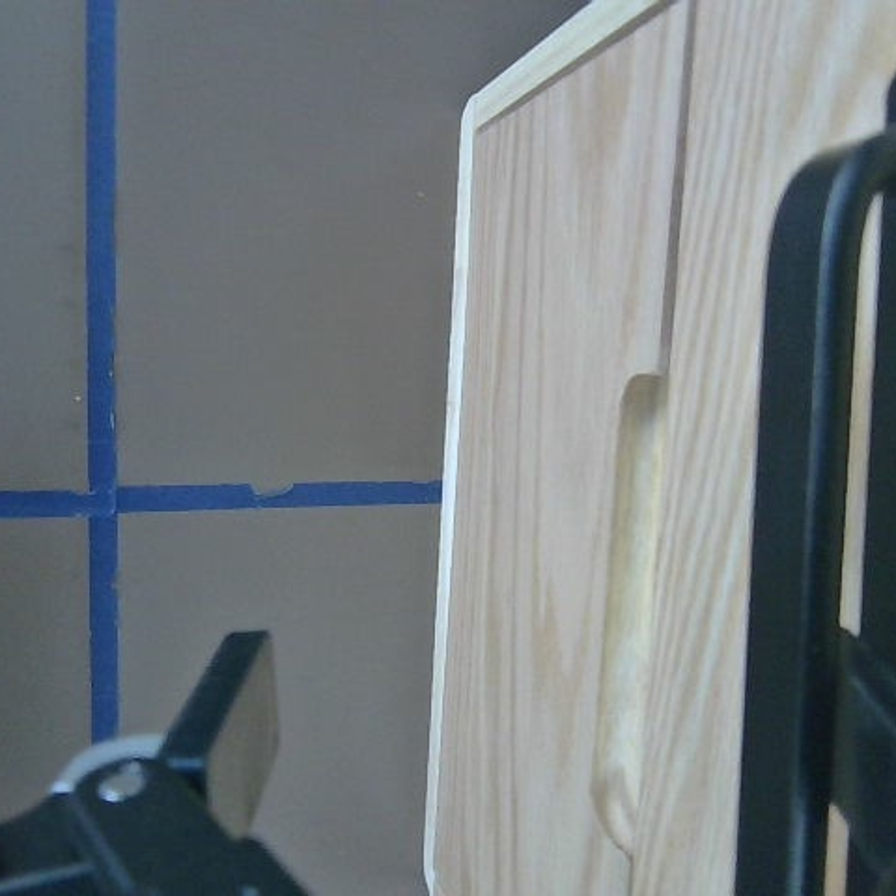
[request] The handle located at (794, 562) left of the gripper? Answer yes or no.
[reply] No
